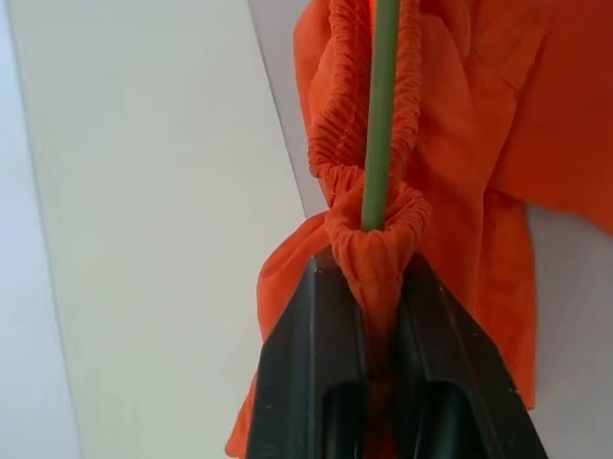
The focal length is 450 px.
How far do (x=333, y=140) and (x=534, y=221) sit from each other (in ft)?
0.48

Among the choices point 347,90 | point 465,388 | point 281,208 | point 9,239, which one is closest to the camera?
point 465,388

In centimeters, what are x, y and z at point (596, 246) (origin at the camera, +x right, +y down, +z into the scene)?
(13.6, 0.8, 20.2)

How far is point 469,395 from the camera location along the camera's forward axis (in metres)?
0.06

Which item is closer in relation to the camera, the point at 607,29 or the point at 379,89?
the point at 379,89

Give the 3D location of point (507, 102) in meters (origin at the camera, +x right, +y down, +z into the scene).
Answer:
(0.089, -0.057, 0.195)

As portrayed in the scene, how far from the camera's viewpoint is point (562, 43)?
7.66 inches

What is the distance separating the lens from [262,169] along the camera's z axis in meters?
0.33

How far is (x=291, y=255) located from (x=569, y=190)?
14.2 cm

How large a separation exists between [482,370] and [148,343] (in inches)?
14.77

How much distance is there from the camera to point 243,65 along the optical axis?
0.35 metres

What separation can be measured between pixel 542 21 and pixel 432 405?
0.649ft

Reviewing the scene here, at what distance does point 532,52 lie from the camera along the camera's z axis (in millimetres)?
195

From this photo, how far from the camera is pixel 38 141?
531mm

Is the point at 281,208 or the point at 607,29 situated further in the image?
the point at 281,208

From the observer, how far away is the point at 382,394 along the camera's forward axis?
0.237 ft

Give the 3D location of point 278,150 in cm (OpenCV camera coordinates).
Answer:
(-2.0, -5.7, 32.4)

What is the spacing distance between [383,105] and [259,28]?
1.000 ft

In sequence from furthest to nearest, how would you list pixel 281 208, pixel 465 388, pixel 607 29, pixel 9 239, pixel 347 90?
pixel 9 239, pixel 281 208, pixel 607 29, pixel 347 90, pixel 465 388

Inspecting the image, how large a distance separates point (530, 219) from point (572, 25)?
8.9cm

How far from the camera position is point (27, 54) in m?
0.55

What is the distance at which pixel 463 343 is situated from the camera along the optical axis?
0.214 ft
